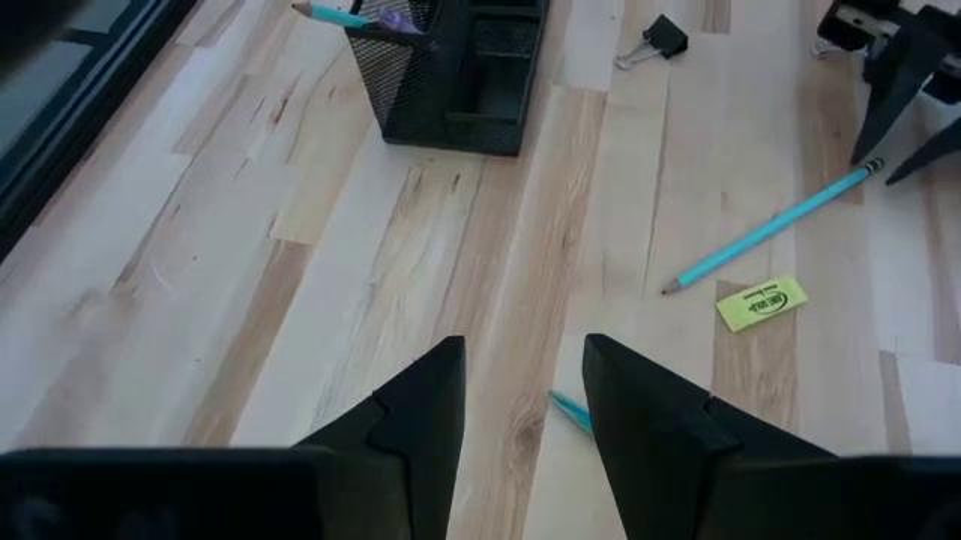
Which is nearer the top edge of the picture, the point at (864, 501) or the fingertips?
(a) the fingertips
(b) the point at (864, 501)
a
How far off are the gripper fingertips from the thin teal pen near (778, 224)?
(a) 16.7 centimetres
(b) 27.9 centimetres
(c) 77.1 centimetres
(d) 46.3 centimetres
b
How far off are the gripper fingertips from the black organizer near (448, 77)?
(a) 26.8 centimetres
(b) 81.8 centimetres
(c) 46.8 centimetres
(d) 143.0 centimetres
a
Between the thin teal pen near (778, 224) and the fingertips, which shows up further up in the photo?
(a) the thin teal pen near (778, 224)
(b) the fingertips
a
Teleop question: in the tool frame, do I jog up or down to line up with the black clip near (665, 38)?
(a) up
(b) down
a
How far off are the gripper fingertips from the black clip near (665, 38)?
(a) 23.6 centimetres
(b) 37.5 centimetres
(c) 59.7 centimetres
b
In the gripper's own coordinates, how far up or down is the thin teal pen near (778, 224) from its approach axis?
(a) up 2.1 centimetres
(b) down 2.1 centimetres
b
